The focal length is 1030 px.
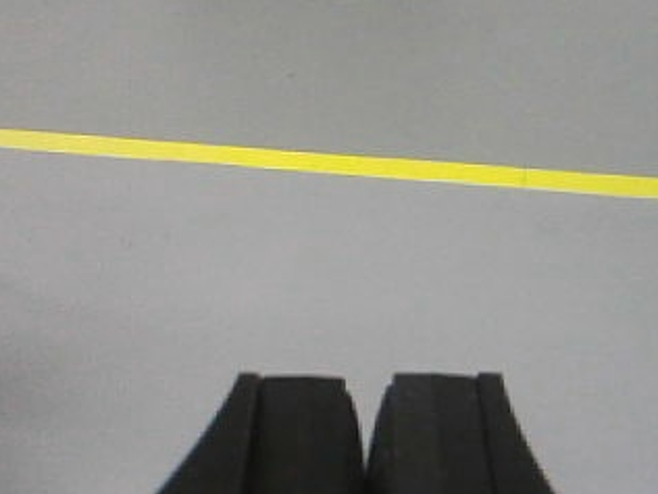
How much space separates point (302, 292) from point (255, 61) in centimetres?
67.7

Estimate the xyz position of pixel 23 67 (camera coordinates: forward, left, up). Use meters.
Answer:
(2.014, 0.593, 0.350)

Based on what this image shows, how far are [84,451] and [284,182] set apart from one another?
56.5cm

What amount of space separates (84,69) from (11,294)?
25.18 inches

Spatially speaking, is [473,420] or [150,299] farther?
[150,299]

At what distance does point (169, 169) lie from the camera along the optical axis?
5.595 feet

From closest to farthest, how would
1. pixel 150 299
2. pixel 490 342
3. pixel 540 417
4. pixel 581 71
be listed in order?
pixel 540 417 < pixel 490 342 < pixel 150 299 < pixel 581 71

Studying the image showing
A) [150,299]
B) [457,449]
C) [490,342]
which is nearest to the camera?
[457,449]

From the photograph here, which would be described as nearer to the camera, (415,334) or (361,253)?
(415,334)

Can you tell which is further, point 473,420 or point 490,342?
point 490,342

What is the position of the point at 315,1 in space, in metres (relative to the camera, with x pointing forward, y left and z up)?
(2.147, 0.029, 0.521)

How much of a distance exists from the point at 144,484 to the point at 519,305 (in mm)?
538

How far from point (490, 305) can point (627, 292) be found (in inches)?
7.42

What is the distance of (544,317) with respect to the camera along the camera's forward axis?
1.37 metres

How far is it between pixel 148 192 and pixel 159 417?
1.569ft

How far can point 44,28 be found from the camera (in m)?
2.13

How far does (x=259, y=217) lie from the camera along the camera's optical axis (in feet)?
5.22

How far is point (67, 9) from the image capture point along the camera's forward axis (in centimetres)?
219.7

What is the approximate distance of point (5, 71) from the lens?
6.575 ft

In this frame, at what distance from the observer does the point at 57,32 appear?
6.963ft

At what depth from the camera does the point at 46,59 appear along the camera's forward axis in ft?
6.66

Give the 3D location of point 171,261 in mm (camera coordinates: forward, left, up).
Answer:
(1527, 231, -21)

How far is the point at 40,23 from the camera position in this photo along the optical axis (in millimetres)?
2153
